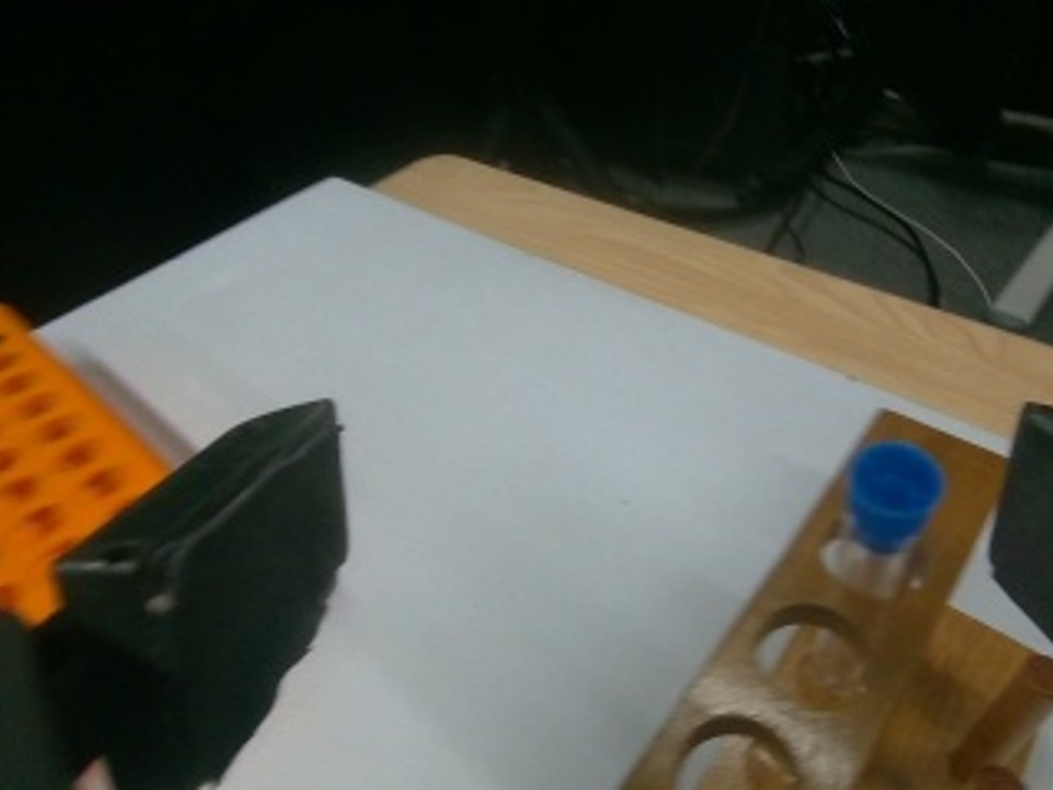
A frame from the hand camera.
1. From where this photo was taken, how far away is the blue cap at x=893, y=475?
Its depth is about 0.132 meters.
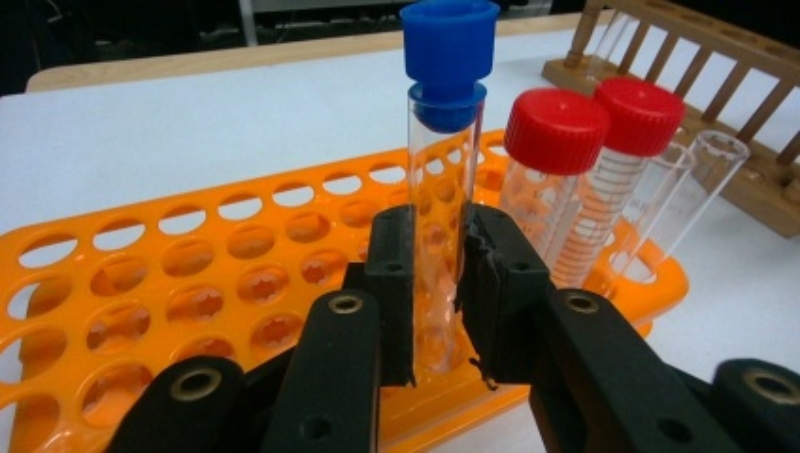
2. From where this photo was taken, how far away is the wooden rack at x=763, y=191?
Its depth is about 0.265 meters.
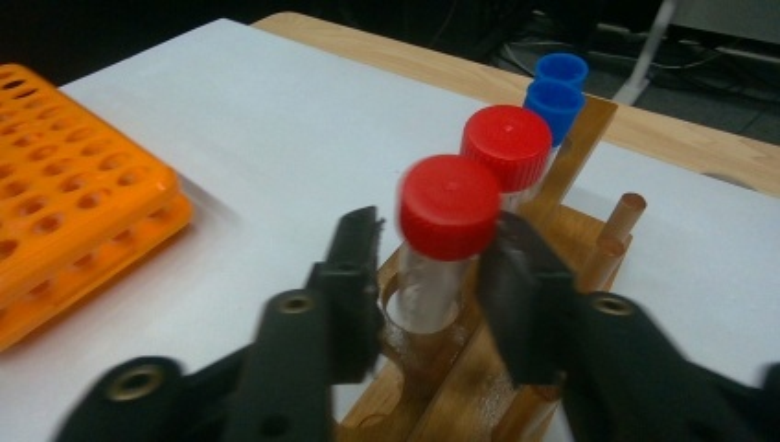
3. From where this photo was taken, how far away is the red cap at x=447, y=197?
Its depth is about 0.068 meters.
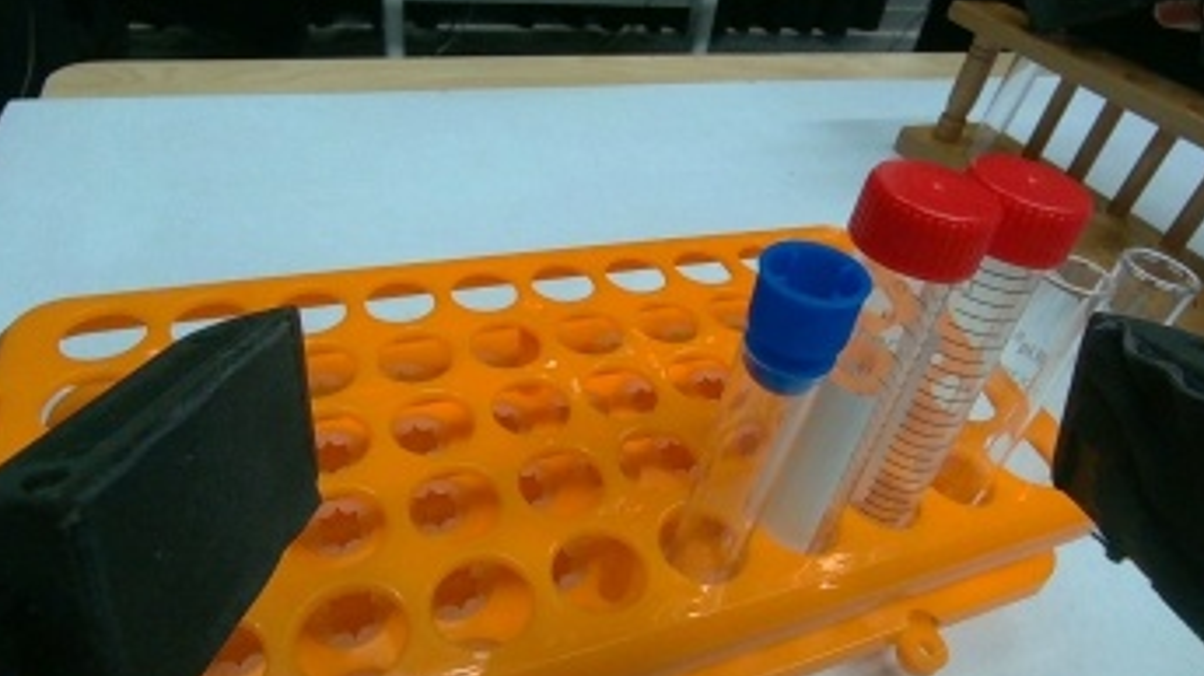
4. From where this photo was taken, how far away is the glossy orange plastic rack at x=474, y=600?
Its depth is about 0.143 meters.
